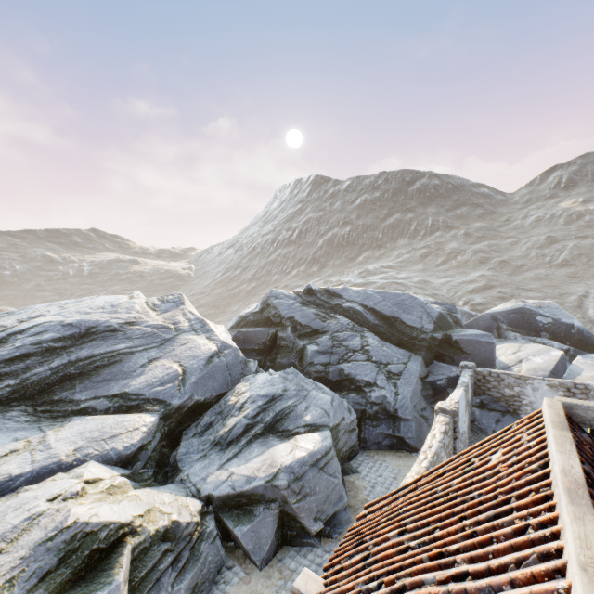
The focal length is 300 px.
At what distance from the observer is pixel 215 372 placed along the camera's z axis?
44.7 ft

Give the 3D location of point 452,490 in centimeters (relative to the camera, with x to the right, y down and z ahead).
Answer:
(227, 282, 433)

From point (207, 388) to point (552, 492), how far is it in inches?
469

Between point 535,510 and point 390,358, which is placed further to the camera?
point 390,358

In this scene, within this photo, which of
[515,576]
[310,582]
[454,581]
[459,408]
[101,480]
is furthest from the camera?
[459,408]

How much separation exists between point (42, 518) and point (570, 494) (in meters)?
8.80

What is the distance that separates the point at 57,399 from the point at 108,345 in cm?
293

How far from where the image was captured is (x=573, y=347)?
2000cm

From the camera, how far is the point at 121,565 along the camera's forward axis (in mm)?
5785

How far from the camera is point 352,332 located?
17906 mm

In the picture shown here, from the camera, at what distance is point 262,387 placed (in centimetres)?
1350

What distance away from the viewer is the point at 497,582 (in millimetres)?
2441

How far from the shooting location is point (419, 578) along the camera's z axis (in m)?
3.13

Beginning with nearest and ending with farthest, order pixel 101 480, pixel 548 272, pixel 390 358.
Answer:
pixel 101 480, pixel 390 358, pixel 548 272

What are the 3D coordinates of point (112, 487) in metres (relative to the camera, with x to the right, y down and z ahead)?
(-4.79, 4.95, 7.71)

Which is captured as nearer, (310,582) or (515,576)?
(515,576)

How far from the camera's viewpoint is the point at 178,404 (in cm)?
1148

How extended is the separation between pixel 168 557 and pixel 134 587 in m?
0.88

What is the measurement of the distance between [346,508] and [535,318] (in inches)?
793

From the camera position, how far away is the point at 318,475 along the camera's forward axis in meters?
9.64

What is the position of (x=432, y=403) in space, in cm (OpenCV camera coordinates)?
(737, 580, 1620)

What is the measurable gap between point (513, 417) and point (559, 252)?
181 feet

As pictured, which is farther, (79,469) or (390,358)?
(390,358)
